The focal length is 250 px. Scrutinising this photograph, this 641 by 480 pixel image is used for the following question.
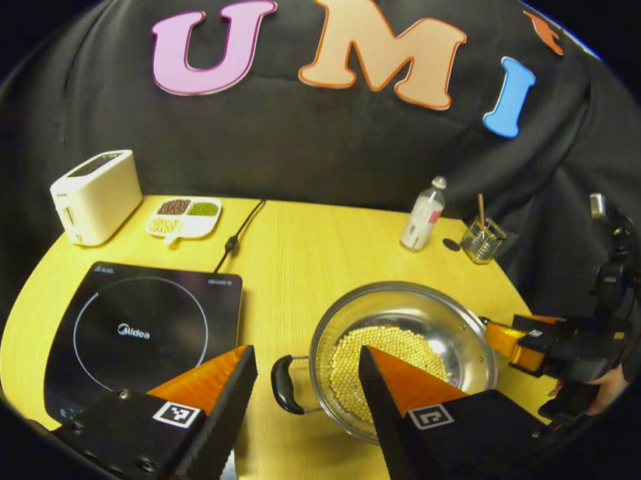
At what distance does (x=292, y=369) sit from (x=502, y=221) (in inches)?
35.26

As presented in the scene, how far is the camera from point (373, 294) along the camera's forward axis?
1.017 feet

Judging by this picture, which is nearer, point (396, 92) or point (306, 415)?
point (306, 415)

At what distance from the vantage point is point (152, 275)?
11.60 inches

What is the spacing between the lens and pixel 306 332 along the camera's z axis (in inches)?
12.91

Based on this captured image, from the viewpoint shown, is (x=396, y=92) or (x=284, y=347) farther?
(x=396, y=92)

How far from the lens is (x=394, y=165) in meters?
0.561

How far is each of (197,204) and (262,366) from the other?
431 mm

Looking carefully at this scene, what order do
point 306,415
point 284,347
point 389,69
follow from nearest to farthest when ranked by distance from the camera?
point 306,415
point 284,347
point 389,69

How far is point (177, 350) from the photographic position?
0.218 metres

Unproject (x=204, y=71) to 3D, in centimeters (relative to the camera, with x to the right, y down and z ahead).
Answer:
(-22.7, -39.0, 35.0)

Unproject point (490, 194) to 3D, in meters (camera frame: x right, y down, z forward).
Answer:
(0.534, -0.165, 0.637)

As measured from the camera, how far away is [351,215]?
0.617 meters

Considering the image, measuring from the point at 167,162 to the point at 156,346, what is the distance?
0.491 meters

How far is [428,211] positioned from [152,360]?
527mm

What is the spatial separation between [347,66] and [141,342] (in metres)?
0.600

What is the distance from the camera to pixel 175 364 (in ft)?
0.667

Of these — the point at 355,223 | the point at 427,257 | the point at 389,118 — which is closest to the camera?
the point at 389,118

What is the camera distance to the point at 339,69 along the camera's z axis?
0.373 metres

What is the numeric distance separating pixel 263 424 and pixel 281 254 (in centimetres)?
32.9

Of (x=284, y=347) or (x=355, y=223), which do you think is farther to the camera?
(x=355, y=223)

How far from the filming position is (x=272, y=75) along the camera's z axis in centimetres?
38.0

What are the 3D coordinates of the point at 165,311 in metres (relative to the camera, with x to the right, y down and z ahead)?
(-0.194, 0.100, 0.256)
